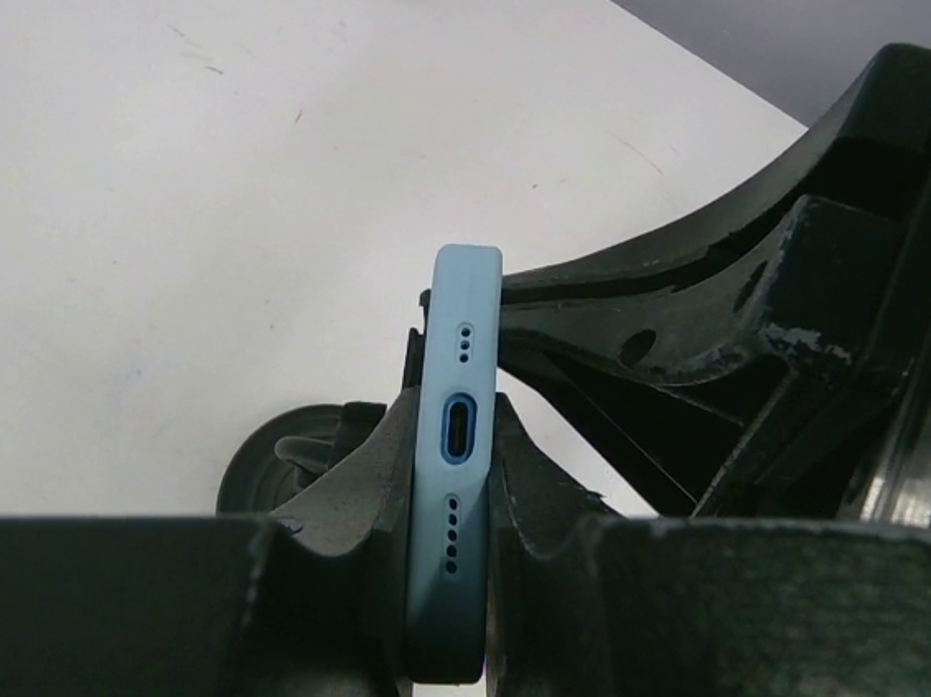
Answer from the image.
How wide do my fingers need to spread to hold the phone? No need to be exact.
Approximately 1 centimetre.
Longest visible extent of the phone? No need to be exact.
Approximately 7 centimetres.
